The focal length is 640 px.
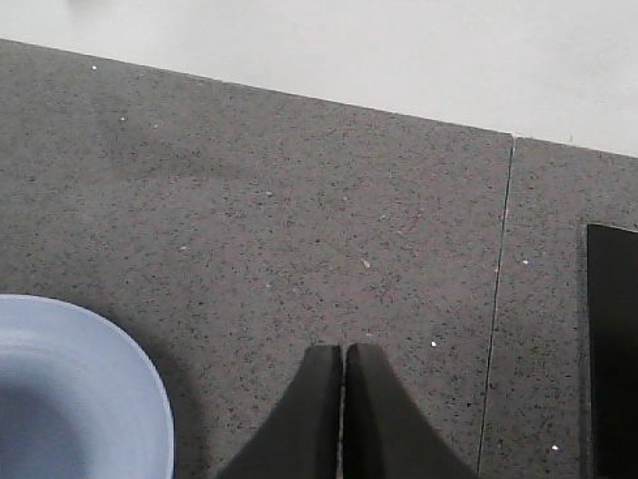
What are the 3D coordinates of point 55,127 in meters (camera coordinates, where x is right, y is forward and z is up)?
(-0.219, 0.552, 0.094)

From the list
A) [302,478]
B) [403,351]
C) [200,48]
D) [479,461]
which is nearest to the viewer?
[302,478]

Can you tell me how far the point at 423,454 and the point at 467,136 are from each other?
51.0 cm

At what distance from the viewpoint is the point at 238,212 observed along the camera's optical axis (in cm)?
48.1

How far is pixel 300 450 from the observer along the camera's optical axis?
8.0 cm

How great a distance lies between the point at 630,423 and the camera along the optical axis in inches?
14.10

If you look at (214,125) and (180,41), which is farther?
(180,41)

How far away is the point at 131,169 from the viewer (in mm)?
514

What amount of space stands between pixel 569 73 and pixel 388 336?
281mm

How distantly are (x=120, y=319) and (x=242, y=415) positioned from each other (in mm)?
103

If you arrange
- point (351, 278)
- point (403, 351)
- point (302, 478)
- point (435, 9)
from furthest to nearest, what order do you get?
1. point (435, 9)
2. point (351, 278)
3. point (403, 351)
4. point (302, 478)

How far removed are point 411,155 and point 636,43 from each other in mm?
191

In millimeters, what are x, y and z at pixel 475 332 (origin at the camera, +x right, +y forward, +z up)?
(99, 403, -59)

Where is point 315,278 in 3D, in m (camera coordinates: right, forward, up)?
(-0.002, 0.432, -0.027)

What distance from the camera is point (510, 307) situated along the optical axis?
1.377ft

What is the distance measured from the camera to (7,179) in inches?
19.71

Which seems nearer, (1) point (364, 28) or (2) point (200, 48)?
(1) point (364, 28)

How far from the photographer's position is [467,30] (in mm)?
518

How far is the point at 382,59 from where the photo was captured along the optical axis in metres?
0.556

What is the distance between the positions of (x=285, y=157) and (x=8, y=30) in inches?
12.97

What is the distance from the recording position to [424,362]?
38.6 cm

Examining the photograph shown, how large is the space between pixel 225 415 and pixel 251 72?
0.352m
